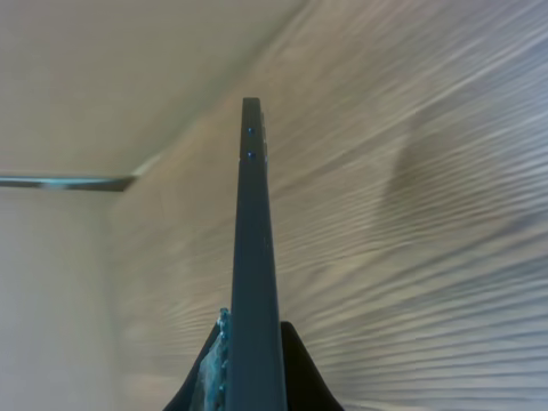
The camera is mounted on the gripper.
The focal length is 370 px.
Which is nearer in depth, pixel [196, 235] or pixel [523, 156]?
=> pixel [523, 156]
Which is nearer in depth, pixel [70, 96] or pixel [363, 172]?
=> pixel [363, 172]
Which is nearer in depth, pixel [25, 37] or pixel [168, 293]?
=> pixel [25, 37]
I'd like the distance from the camera to pixel [371, 107]. Write numbers in words.
=> twelve inches
how far away is pixel [371, 107] from pixel [196, 235]
Write numbers in words.
=> thirteen inches
What distance is there between pixel [363, 172] and pixel [70, 96]? Write numbers in words.
=> fifteen inches
